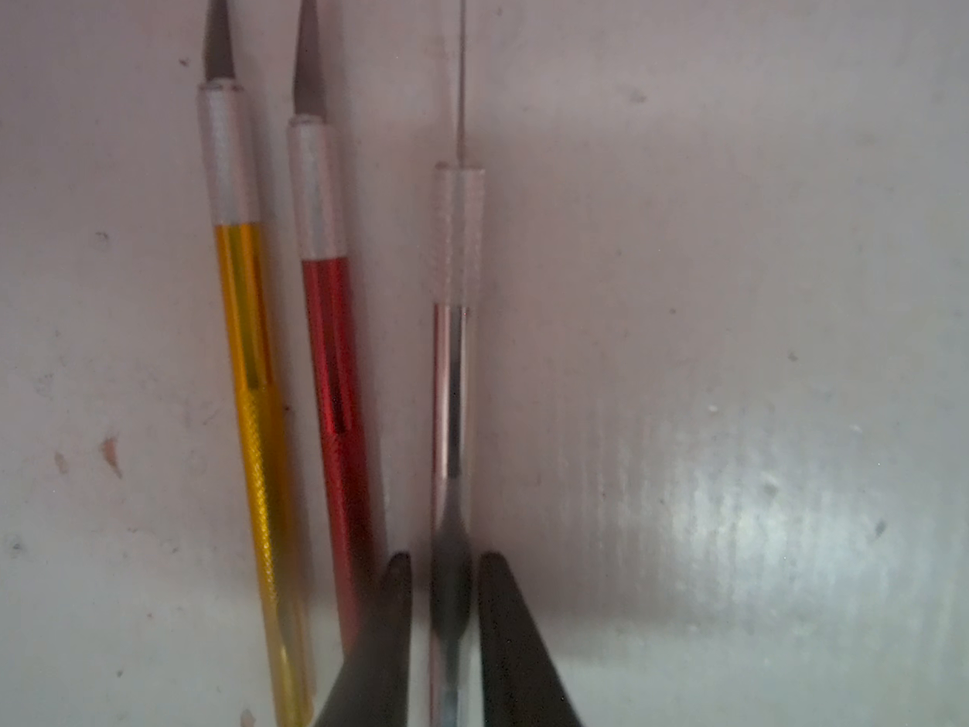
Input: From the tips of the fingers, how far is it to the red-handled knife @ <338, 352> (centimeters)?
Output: Roughly 4.5 cm.
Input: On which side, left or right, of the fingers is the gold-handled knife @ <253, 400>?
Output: Left.
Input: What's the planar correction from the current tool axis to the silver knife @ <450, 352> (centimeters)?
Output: 0.1 cm to the right and 4.0 cm up.
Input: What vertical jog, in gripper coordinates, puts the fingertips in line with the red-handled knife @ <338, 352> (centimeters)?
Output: 4.0 cm up.
